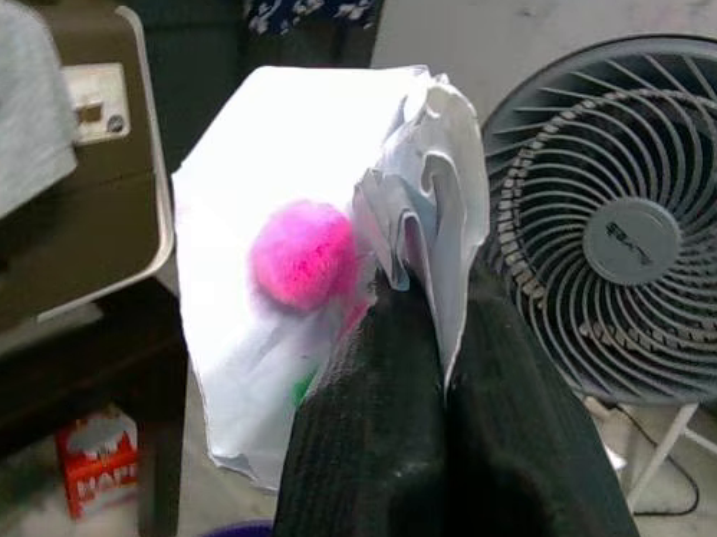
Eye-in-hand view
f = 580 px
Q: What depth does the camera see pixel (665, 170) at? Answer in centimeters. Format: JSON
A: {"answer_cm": 37.0}
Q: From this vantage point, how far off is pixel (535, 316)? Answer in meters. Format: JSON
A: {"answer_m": 0.446}
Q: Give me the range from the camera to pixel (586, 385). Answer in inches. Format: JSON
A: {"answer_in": 17.0}
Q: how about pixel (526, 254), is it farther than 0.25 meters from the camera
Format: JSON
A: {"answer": true}
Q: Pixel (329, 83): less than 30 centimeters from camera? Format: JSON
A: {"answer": true}
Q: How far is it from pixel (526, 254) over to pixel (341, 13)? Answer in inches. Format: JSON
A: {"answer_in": 35.9}
